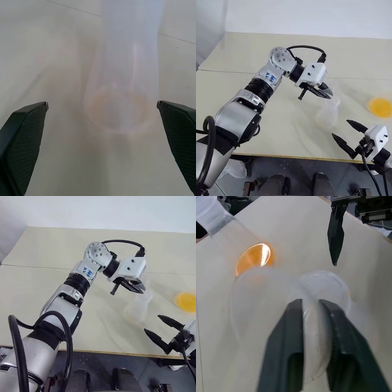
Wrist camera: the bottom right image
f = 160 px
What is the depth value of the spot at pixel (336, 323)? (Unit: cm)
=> 6.7 cm.
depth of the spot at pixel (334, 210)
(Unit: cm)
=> 20.3 cm.
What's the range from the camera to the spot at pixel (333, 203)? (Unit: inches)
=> 7.8 in.
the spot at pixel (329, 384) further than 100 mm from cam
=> No.
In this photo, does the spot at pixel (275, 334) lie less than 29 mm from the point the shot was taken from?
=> No.
